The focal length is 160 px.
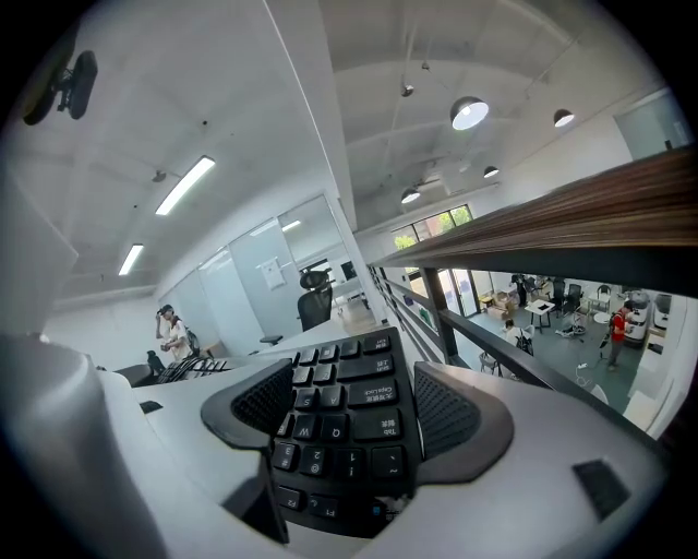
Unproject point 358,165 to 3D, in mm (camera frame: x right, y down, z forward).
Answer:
(164, -2461, 3015)

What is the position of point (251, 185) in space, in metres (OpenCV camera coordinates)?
(-1.613, -1.602, 2.221)

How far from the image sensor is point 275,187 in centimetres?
224.0

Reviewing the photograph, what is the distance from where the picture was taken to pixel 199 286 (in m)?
2.430

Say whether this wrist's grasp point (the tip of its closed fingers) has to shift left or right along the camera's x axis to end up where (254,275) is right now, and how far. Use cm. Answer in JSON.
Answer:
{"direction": "left", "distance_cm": 150.1}

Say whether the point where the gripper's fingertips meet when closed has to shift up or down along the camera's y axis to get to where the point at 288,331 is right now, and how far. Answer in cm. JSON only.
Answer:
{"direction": "down", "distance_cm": 70.5}

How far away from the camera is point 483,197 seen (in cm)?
415.5

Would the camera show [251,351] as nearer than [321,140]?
No

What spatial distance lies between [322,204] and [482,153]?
15.561ft

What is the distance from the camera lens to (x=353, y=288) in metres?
4.299

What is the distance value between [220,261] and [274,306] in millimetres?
1257

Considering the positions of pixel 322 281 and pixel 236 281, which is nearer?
pixel 322 281

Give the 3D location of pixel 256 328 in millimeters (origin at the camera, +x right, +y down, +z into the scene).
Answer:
(-1539, 737, 2457)

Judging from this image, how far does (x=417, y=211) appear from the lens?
4.491m

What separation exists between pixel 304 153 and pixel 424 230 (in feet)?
13.500

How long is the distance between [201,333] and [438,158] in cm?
681.8

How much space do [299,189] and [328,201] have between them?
509mm

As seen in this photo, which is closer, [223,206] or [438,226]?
[223,206]

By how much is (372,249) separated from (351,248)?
271.1 cm

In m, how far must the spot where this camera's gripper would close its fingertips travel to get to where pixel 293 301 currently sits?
2.483

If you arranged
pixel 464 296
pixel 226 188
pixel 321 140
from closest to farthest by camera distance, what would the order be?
pixel 321 140, pixel 226 188, pixel 464 296

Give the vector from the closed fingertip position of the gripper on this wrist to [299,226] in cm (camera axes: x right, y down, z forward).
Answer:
(-81.3, -96.5, 240.3)

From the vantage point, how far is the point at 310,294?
112.5 centimetres

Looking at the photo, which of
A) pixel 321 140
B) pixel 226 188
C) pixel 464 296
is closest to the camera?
pixel 321 140

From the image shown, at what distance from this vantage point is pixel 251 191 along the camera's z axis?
2.243m

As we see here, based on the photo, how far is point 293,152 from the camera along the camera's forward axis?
206.8 cm

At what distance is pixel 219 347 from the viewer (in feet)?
7.985
